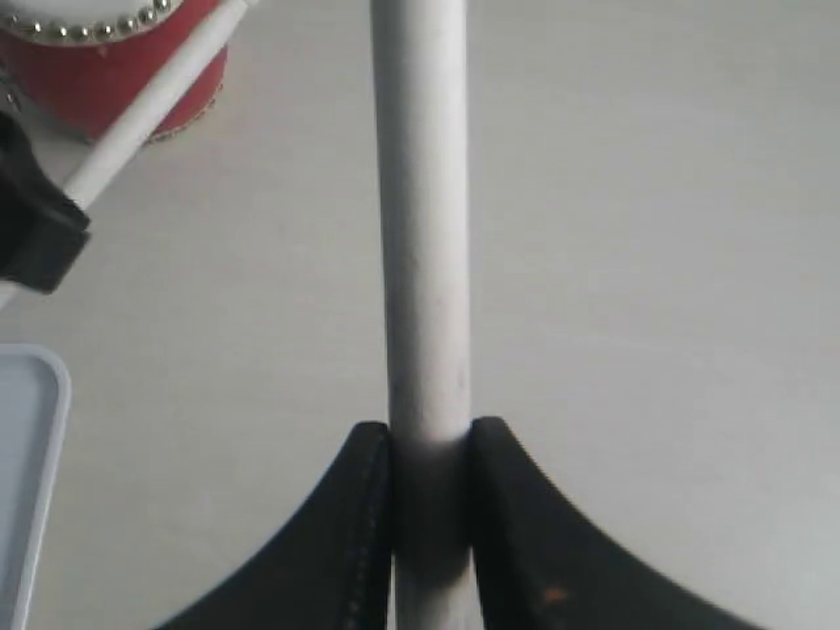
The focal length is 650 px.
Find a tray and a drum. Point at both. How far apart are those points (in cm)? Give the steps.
Tray: at (33, 374), depth ≈ 37.3 cm
Drum: at (80, 58), depth ≈ 36.1 cm
Gap across the image ≈ 18.0 cm
Depth gap = 37.3 - 36.1 = 1.2 cm
Straight-line distance = √(gap across the image² + depth gap²) = √(18.0² + 1.2²) = 18.0 cm
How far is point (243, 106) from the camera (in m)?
0.461
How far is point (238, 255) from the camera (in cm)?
41.6
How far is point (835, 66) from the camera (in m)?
0.528
